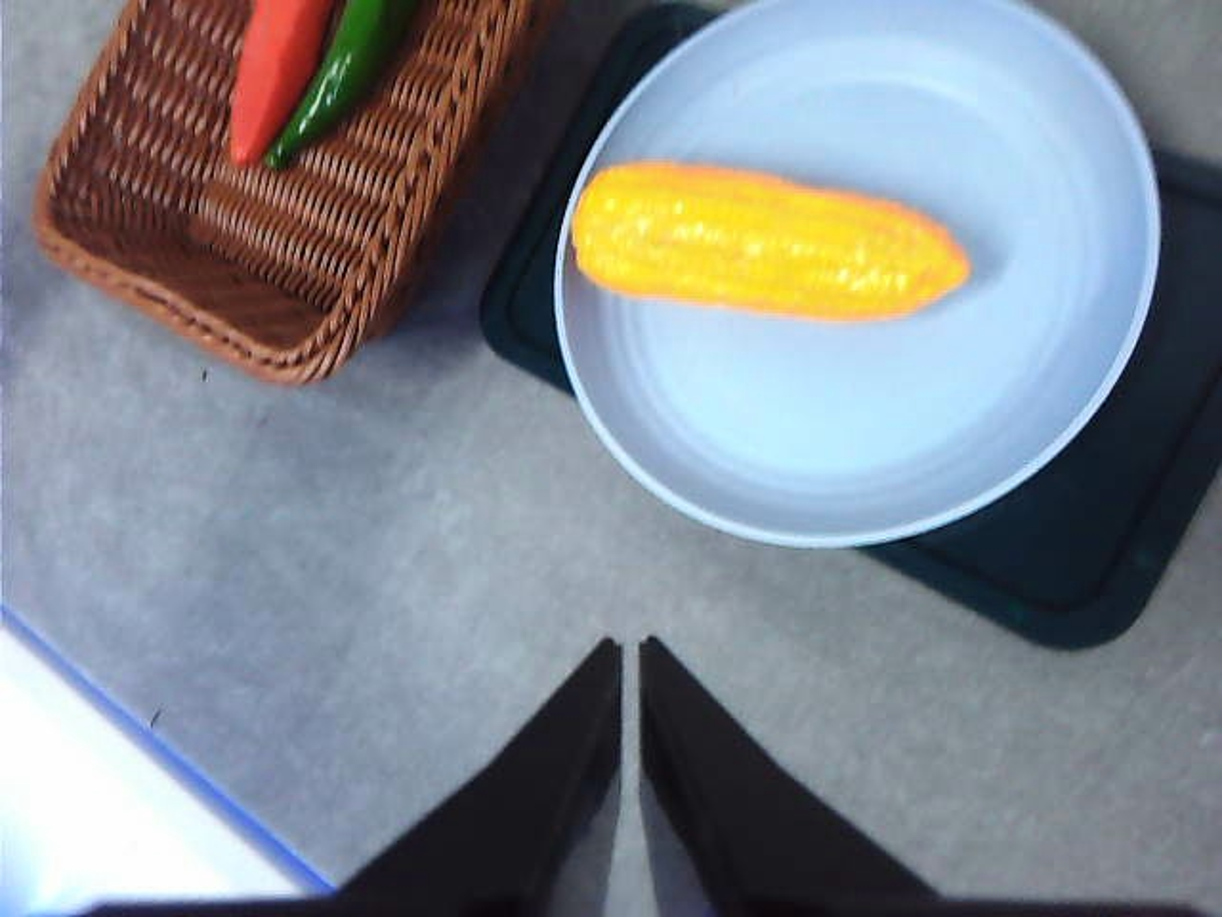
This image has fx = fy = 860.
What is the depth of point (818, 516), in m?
0.29
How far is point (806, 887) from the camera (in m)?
0.07
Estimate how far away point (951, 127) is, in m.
0.31
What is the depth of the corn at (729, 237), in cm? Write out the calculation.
Real span ≈ 13.4 cm
Edges: (575, 219), (968, 267)
Span in pixels = sqrt((968 - 575)^2 + (267 - 219)^2) = 396 px
Depth = focal length * real span / span in pixels = 860 * 13.4 / 396 = 29.1 cm
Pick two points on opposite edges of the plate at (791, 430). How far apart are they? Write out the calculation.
Real span ≈ 19.5 cm
Edges: (556, 273), (1154, 273)
Span in pixels = 1154 - 556 = 598 px
